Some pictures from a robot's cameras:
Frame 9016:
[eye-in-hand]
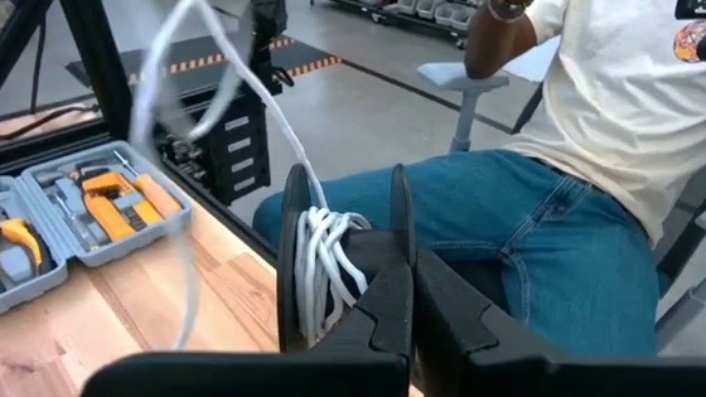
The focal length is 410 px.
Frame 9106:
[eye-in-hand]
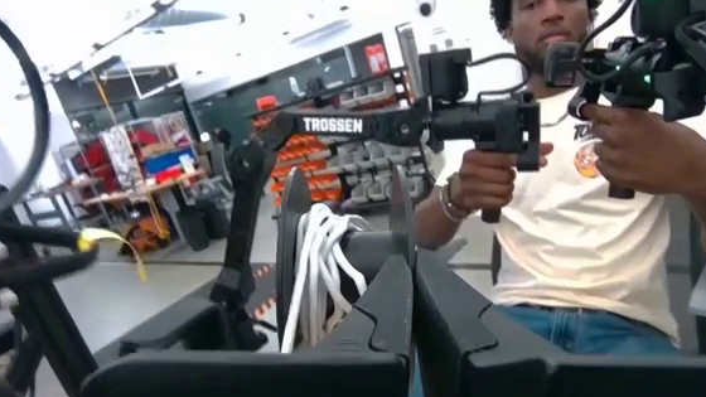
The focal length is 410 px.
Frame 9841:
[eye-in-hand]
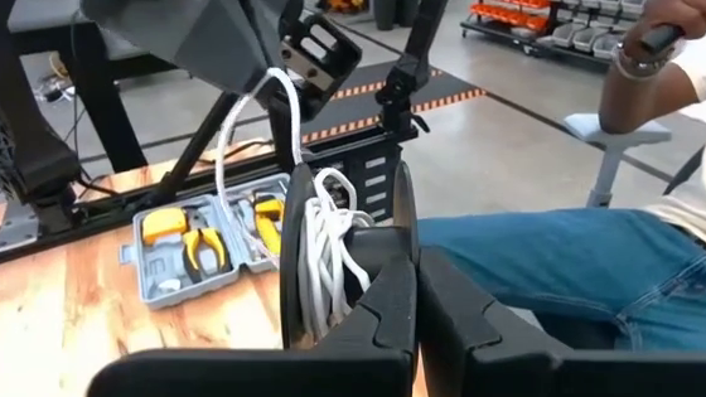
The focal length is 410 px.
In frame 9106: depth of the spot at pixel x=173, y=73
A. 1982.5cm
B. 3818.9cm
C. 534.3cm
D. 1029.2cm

C. 534.3cm

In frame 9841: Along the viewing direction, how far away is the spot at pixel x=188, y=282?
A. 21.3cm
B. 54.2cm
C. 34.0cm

B. 54.2cm

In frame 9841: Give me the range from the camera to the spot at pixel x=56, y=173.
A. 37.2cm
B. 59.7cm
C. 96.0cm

B. 59.7cm

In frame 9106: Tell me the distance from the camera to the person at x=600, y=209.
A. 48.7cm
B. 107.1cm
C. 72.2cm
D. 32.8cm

C. 72.2cm

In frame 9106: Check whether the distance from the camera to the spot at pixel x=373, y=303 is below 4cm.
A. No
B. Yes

A. No

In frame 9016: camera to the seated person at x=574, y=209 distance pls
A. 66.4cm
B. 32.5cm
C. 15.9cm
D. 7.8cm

A. 66.4cm

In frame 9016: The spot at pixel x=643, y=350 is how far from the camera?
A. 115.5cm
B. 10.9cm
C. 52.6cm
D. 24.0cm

C. 52.6cm

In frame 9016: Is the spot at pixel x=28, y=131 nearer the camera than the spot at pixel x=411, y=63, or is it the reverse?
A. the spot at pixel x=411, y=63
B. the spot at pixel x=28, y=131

B. the spot at pixel x=28, y=131

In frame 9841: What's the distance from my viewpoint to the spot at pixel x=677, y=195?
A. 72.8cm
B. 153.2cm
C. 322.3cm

A. 72.8cm

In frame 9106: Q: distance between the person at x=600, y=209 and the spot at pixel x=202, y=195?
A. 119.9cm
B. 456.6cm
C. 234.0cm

B. 456.6cm

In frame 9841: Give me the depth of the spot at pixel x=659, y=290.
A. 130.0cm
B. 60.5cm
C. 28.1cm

B. 60.5cm

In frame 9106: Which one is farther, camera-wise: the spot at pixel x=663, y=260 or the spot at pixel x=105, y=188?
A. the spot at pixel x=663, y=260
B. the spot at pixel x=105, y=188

B. the spot at pixel x=105, y=188

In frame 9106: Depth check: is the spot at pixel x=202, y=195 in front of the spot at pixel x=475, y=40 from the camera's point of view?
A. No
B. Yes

A. No

